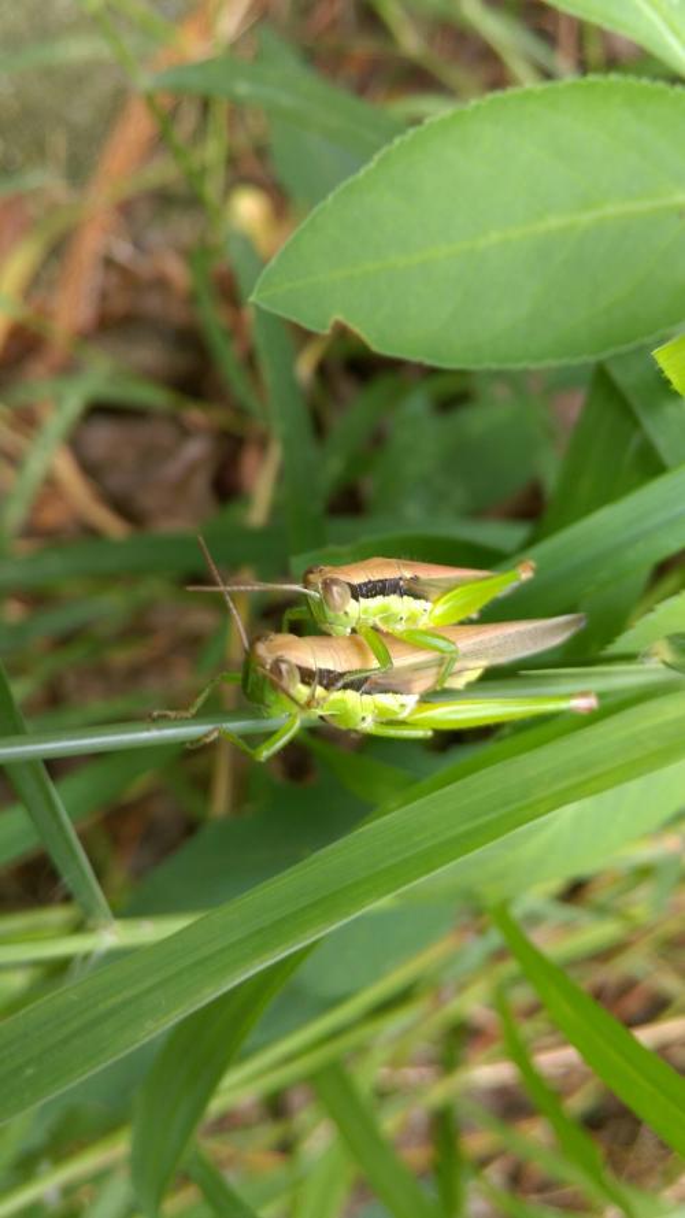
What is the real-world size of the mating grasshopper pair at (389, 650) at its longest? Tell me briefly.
The longest measurement of the mating grasshopper pair at (389, 650) is around 1.4 inches.
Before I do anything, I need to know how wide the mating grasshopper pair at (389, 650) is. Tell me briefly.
Edge to edge, the mating grasshopper pair at (389, 650) spans 0.6 inches.
